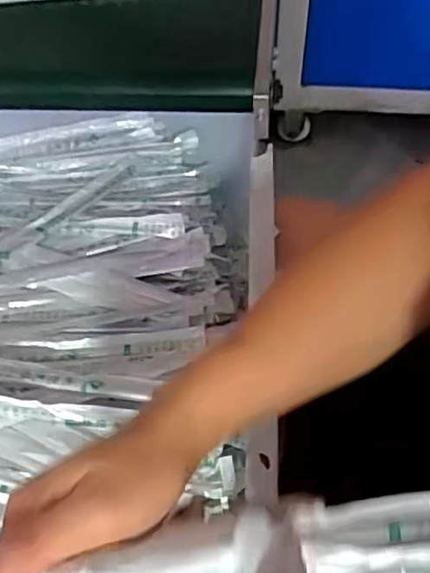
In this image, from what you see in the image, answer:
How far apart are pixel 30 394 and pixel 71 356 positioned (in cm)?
6.2

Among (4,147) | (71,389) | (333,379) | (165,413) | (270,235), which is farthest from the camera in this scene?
(4,147)

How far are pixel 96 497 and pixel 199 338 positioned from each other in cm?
34.7

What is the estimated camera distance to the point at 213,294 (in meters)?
0.636

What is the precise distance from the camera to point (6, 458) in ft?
1.541

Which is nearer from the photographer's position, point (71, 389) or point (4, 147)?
point (71, 389)

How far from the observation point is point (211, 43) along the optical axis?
0.753 m

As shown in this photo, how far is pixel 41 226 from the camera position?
0.665m

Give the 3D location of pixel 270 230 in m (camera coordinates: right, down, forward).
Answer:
(0.052, -0.051, 0.571)

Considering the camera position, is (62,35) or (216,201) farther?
(216,201)

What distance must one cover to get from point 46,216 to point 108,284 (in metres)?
0.123

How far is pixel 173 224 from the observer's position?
64.4 cm

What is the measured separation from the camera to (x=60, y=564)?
0.716ft

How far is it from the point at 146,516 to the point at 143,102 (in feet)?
1.593

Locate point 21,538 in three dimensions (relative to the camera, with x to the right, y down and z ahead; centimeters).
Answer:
(-7.2, 9.4, 21.7)

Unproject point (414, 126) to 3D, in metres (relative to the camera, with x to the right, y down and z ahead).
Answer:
(0.396, -0.311, 1.222)

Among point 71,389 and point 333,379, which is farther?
point 71,389

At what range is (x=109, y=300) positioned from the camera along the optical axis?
60.4 cm

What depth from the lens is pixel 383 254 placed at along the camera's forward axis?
12.04 inches

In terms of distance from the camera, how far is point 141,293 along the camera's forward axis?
23.90 inches

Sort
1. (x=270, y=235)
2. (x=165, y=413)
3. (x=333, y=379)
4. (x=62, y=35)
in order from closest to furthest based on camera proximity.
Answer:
1. (x=165, y=413)
2. (x=333, y=379)
3. (x=270, y=235)
4. (x=62, y=35)

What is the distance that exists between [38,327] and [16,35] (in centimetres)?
34.7

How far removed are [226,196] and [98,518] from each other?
630mm
